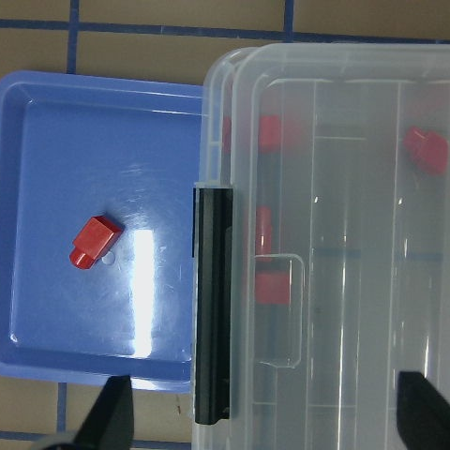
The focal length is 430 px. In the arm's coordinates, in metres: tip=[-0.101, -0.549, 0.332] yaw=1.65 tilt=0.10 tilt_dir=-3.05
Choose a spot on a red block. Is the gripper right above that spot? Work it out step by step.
Red block: at (96, 240)
Spot straight below the gripper: (242, 273)
Gap right in the image ≈ -0.154 m
Gap up in the image ≈ 0.041 m
Image right, in the arm's axes = (cos(yaw), sin(yaw)) = (cos(1.65), sin(1.65)) = (-0.079, 0.997)
Image up, in the arm's axes = (-sin(yaw), cos(yaw)) = (-0.997, -0.079)
Move = gap right × image right + gap up × image up = -0.154 × (-0.079, 0.997) + 0.041 × (-0.997, -0.079) = (-0.029, -0.157) m
New position = tip + move = (-0.101, -0.549) + (-0.029, -0.157) = (-0.130, -0.706) m
Distance to move = √((-0.029)² + (-0.157)²) = 0.160 m
Lined up (within 0.02 m)? 0.160 ≥ 0.02, so no
